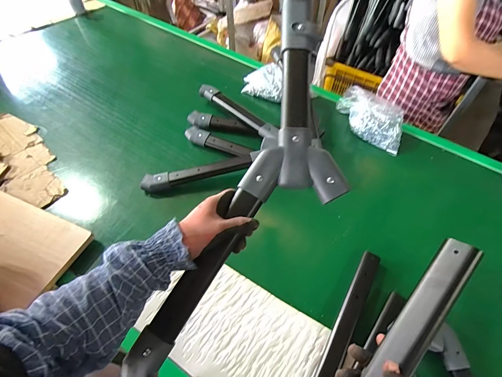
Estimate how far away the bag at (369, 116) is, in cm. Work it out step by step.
Opposite edges: (338, 100), (401, 135)
Real span ≈ 25.5 cm
Span in the image = √((401 - 338)² + (135 - 100)²) = 72 px
Focal length ≈ 290 px
Distance from the camera = focal length × real span / span in the image = 290 × 25.5 / 72 = 102.7 cm
